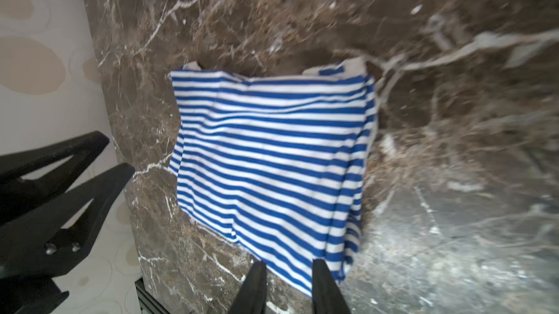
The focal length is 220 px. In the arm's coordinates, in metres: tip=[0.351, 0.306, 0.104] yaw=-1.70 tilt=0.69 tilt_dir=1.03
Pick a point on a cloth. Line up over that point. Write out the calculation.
Cloth: at (268, 159)
Spot straight below the gripper: (344, 217)
Error right in the image ≈ -0.073 m
Error up in the image ≈ 0.023 m
Image right, in the arm's axes = (cos(yaw), sin(yaw)) = (cos(-1.70), sin(-1.70)) = (-0.129, -0.992)
Image up, in the arm's axes = (-sin(yaw), cos(yaw)) = (0.992, -0.129)
Move = error right × image right + error up × image up = -0.073 × (-0.129, -0.992) + 0.023 × (0.992, -0.129) = (0.032, 0.069) m
Goal = tip + move = (0.351, 0.306) + (0.032, 0.069) = (0.383, 0.375) m
Length of the move = √(0.032² + 0.069²) = 0.076 m
Lined up before moving (within 0.02 m)? 0.076 ≥ 0.02, so no
